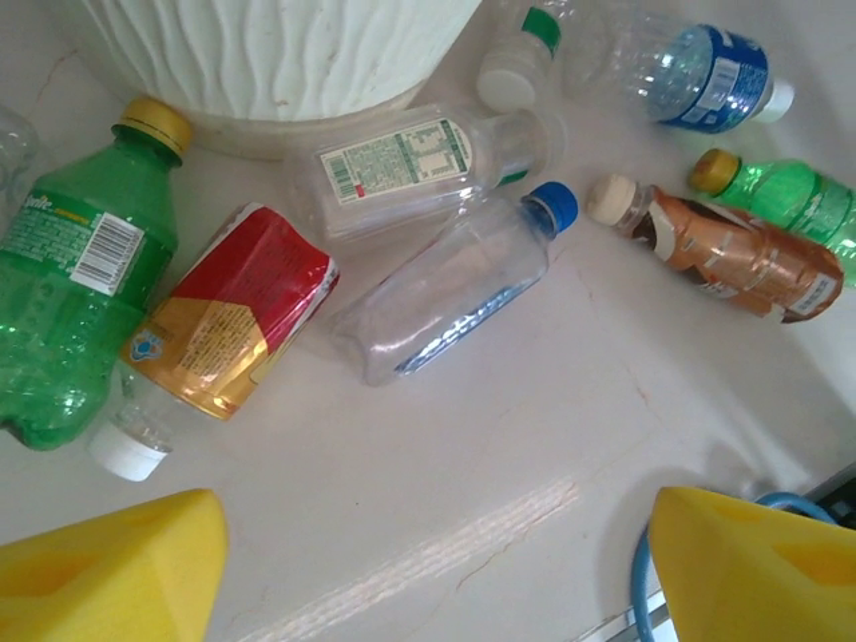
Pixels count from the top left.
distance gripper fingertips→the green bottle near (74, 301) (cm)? I estimate 19.0 cm.
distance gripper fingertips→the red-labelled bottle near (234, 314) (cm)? I estimate 16.1 cm.
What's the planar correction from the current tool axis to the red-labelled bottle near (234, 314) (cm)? Move 8.6 cm to the left and 2.4 cm down.
